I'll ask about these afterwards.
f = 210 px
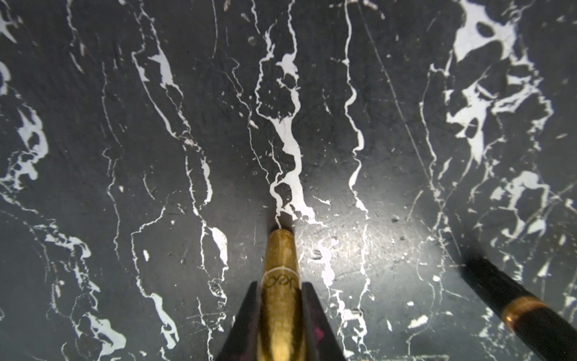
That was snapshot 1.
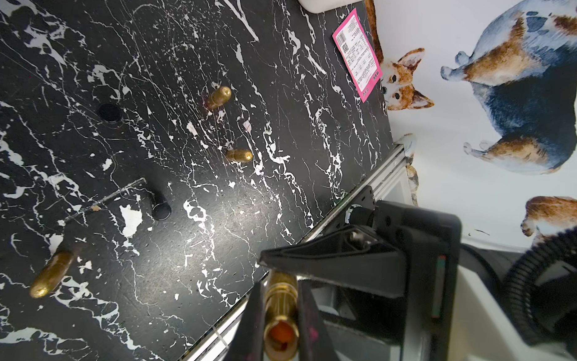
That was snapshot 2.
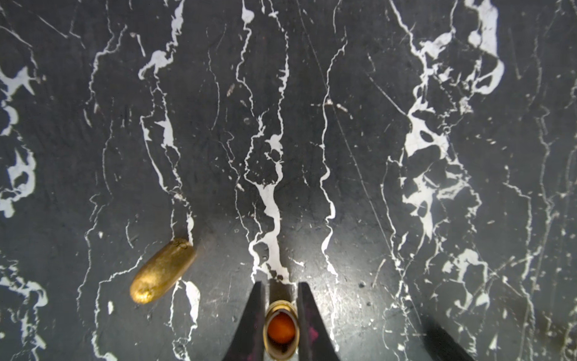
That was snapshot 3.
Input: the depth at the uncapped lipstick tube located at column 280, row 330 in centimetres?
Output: 9.4 centimetres
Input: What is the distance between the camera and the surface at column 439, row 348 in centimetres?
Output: 13.8 centimetres
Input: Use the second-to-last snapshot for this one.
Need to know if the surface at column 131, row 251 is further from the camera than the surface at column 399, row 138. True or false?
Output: false
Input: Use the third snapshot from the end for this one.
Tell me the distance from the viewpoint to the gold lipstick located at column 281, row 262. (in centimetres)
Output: 10.2 centimetres
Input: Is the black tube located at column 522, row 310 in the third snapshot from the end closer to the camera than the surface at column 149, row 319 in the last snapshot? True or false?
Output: true
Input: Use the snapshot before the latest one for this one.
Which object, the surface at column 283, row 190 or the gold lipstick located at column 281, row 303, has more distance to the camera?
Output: the surface at column 283, row 190
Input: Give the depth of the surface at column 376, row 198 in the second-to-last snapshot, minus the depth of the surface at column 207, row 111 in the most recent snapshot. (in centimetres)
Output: 47.9 centimetres
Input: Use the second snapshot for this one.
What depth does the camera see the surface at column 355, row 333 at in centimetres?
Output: 11.3 centimetres
